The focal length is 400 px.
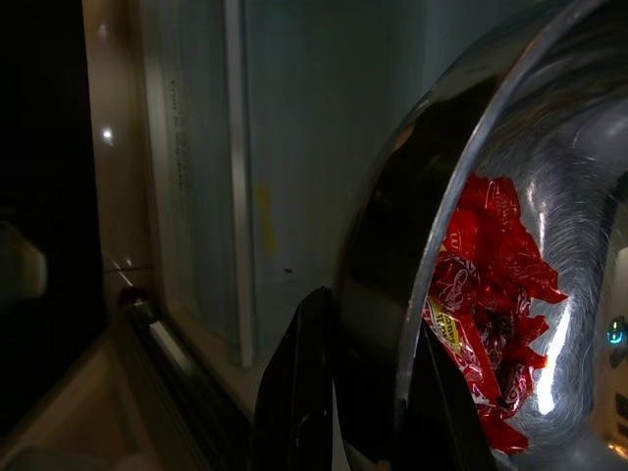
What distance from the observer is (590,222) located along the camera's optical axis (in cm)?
15.2

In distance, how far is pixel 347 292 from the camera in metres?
0.077

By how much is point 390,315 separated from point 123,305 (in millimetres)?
667

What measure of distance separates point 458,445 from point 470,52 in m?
0.073

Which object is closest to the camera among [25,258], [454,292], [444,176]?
[444,176]

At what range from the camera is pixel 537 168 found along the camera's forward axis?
0.139 metres

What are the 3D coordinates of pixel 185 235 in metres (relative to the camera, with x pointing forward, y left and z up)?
(0.603, 0.195, -0.008)

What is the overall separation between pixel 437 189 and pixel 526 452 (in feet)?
0.460

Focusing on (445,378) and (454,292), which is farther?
(454,292)

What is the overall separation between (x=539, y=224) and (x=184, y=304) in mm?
549

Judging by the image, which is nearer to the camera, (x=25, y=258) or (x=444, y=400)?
(x=444, y=400)

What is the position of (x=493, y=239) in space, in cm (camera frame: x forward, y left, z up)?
(12.7, -5.7, -0.3)

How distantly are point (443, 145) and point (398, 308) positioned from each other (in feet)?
0.093

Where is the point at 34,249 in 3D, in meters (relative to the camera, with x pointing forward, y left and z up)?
(0.560, 0.395, -0.027)

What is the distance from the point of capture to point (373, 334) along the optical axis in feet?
0.229

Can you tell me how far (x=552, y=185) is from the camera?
0.473 feet

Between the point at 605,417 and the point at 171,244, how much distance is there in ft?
1.872

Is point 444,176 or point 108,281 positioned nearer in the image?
point 444,176

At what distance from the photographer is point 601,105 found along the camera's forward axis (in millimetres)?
128

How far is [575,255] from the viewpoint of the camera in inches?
6.07

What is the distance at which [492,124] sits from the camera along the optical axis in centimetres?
6.5

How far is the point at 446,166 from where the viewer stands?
0.211 feet

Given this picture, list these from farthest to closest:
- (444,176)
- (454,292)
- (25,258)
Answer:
(25,258) > (454,292) > (444,176)
